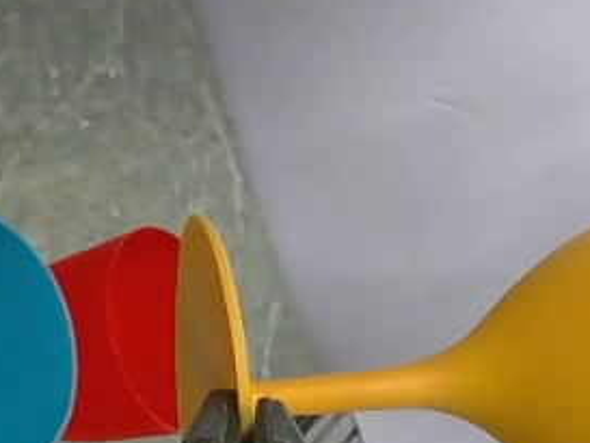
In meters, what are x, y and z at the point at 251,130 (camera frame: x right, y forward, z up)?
(-0.046, 0.898, 0.093)

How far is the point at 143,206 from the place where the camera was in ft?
2.155

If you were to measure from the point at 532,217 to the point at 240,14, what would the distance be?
355 mm

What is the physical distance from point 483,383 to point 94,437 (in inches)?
7.58

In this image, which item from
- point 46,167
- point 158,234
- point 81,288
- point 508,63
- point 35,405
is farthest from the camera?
point 508,63

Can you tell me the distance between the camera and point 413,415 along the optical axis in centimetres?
89.4

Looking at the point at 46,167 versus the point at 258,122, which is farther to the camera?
the point at 258,122

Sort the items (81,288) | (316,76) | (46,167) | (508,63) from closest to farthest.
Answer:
1. (81,288)
2. (46,167)
3. (508,63)
4. (316,76)

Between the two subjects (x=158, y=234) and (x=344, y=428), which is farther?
(x=344, y=428)

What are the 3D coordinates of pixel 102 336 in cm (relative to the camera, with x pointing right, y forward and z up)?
(-6.9, 29.7, -4.1)

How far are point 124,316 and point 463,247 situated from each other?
53.1 cm

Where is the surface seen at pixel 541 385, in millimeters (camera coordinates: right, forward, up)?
(51, 174, -34)

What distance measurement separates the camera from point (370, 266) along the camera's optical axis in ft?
2.877

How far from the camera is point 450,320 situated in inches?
33.80

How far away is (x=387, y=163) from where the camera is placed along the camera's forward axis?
855mm

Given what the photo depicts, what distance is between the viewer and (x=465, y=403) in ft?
0.606

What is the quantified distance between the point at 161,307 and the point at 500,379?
0.707 ft

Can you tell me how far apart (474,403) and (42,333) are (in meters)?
0.154

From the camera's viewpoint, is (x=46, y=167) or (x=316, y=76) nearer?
(x=46, y=167)

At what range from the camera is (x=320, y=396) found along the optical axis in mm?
178

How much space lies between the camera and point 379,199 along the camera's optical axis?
863 mm

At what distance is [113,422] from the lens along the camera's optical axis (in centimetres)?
31.1

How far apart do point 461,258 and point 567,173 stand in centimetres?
12.7
